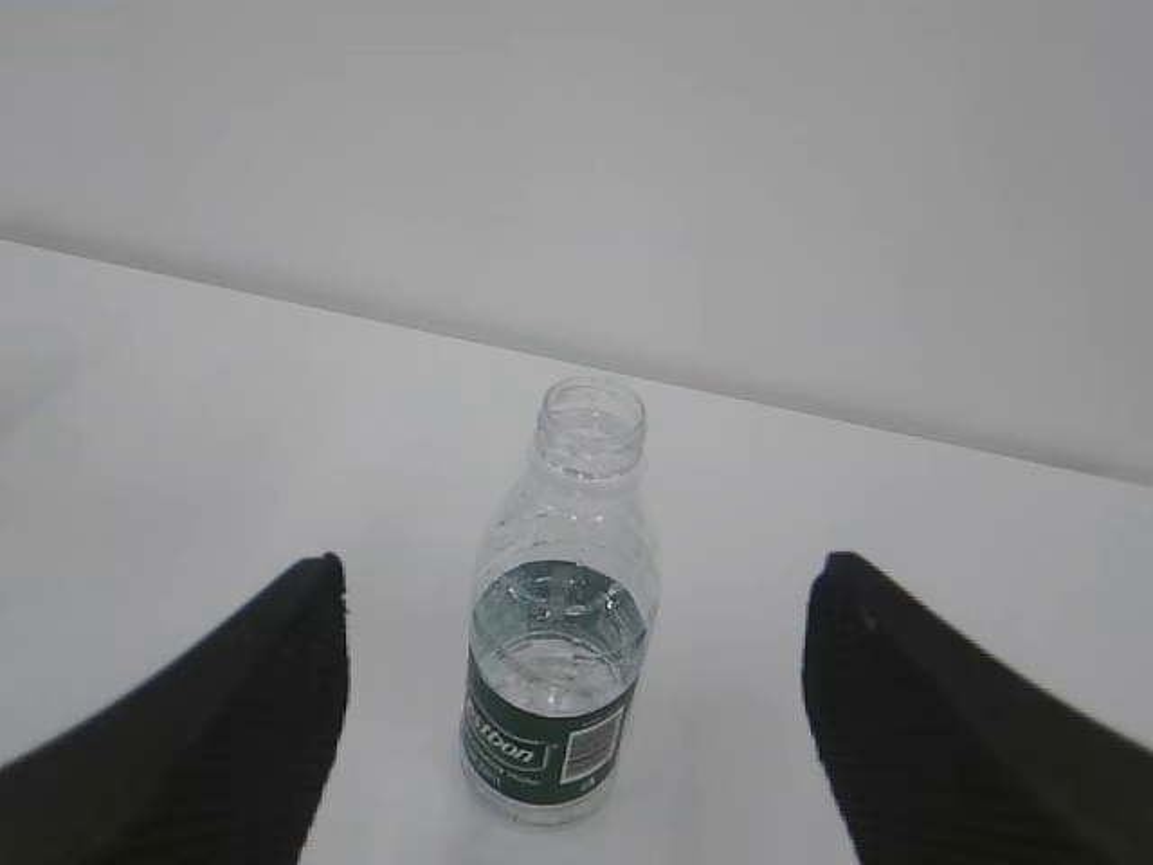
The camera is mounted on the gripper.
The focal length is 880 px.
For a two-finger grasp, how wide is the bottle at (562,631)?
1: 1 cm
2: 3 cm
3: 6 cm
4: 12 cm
3: 6 cm
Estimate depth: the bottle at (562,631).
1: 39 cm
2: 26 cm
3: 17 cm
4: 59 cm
2: 26 cm
